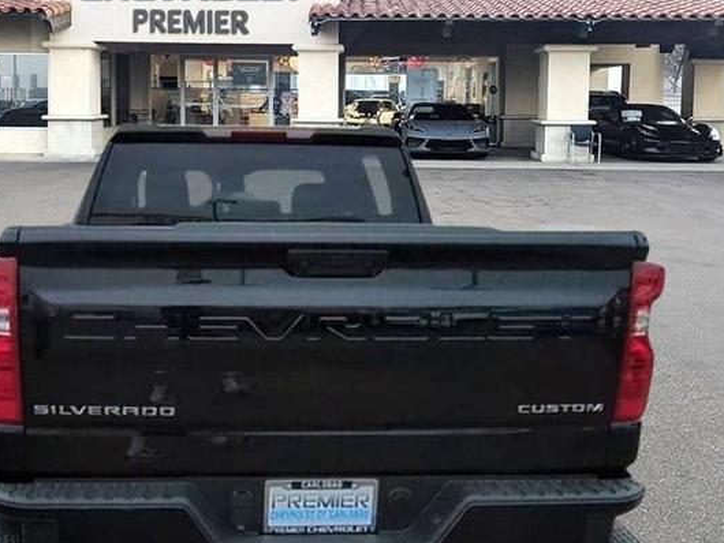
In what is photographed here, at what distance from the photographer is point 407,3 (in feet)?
87.7

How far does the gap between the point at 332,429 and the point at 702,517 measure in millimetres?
2460

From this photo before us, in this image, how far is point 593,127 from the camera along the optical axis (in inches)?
1091

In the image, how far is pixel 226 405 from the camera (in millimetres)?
3275

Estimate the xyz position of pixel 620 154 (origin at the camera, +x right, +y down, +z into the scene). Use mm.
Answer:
(6933, -3118, 29290)

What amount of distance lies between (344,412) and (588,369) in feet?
2.55

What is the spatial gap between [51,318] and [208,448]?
0.63 metres

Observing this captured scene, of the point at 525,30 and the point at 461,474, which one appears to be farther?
the point at 525,30

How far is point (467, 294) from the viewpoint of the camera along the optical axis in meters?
3.31

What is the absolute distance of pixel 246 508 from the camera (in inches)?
133

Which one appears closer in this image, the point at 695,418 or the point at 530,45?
the point at 695,418

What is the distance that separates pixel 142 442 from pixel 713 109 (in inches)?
1243

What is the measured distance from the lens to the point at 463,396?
3355 mm

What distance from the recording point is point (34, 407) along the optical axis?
10.6 feet

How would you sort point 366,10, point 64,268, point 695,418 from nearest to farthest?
point 64,268
point 695,418
point 366,10

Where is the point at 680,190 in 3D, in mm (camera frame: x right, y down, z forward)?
(6206, -1571, 21284)

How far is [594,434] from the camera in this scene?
3467mm

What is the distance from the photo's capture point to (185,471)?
131 inches

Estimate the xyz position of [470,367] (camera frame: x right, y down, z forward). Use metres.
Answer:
(0.34, 0.30, 3.33)

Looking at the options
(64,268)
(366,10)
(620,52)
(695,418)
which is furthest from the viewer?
(620,52)

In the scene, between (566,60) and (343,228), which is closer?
(343,228)

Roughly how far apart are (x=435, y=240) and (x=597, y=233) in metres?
0.54

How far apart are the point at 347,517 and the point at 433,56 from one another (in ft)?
95.3
